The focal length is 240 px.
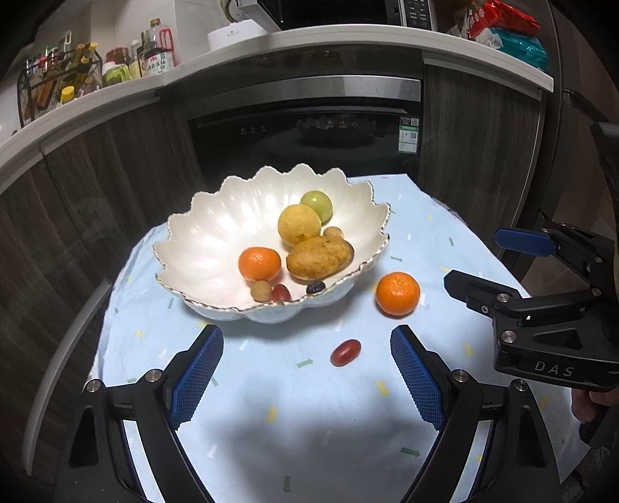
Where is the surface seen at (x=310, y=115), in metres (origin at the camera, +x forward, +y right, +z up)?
(0.452, 0.009, 0.326)

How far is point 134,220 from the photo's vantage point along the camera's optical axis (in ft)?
1.51

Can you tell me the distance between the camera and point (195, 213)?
1.040 feet

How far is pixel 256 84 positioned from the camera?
0.42 meters

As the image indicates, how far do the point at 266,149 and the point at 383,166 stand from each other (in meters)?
0.28

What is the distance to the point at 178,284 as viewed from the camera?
22.2cm

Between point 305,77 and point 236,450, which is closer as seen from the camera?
point 236,450

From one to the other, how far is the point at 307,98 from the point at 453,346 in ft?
1.70

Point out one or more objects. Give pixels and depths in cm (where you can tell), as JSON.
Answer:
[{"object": "white scalloped bowl", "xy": [201, 240], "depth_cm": 31.1}, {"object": "dark built-in oven", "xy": [305, 131], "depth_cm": 48.4}, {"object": "red grape tomato", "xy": [345, 352], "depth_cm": 19.3}, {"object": "green fruit", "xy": [316, 206]}, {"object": "small table", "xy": [270, 425], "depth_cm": 15.9}, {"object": "tangerine", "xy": [259, 264], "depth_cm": 24.2}]

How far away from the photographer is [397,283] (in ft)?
0.71

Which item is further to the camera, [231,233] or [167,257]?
[231,233]

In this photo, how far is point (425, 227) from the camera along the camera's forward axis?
31.9cm

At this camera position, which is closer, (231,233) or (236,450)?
(236,450)

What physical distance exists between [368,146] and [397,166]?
8.0 centimetres

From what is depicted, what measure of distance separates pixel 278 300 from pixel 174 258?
0.14 m

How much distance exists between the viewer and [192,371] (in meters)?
0.07

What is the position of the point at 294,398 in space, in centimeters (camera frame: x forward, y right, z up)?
(17.6, -1.0, -11.4)

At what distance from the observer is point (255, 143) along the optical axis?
53.0 centimetres
